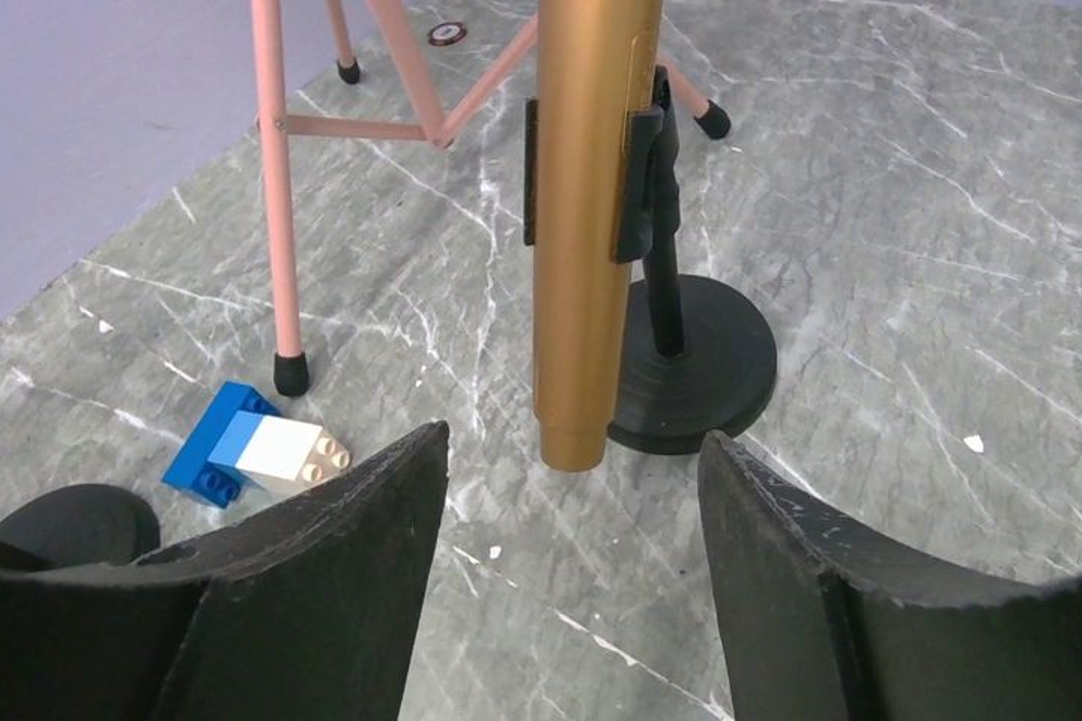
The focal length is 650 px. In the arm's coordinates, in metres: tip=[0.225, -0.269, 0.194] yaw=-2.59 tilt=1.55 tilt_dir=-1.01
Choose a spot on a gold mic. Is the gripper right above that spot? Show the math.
Gold mic: pixel (582, 227)
Where the gripper would land: (645, 648)
Offset right in the image ~ 0.001 m
Offset up in the image ~ 0.074 m
Image right, in the arm's axes = (cos(yaw), sin(yaw)) = (cos(-2.59), sin(-2.59)) = (-0.852, -0.524)
Image up, in the arm's axes = (-sin(yaw), cos(yaw)) = (0.524, -0.852)
Move = offset right * image right + offset up * image up = 0.001 * (-0.852, -0.524) + 0.074 * (0.524, -0.852) = (0.038, -0.064) m
Goal = tip + move = (0.225, -0.269) + (0.038, -0.064) = (0.263, -0.333) m
Length of the move = sqrt(0.038**2 + (-0.064)**2) = 0.074 m
Lined up (within 0.02 m)? 0.074 >= 0.02, so no
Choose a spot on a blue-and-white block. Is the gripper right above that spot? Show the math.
Blue-and-white block: pixel (256, 451)
Where the gripper would land: (645, 648)
Offset right in the image ~ -0.200 m
Offset up in the image ~ 0.094 m
Image right, in the arm's axes = (cos(yaw), sin(yaw)) = (cos(-2.59), sin(-2.59)) = (-0.852, -0.524)
Image up, in the arm's axes = (-sin(yaw), cos(yaw)) = (0.524, -0.852)
Move = offset right * image right + offset up * image up = -0.200 * (-0.852, -0.524) + 0.094 * (0.524, -0.852) = (0.220, 0.025) m
Goal = tip + move = (0.225, -0.269) + (0.220, 0.025) = (0.445, -0.244) m
Length of the move = sqrt(0.220**2 + 0.025**2) = 0.221 m
Lined up (within 0.02 m)? 0.221 >= 0.02, so no
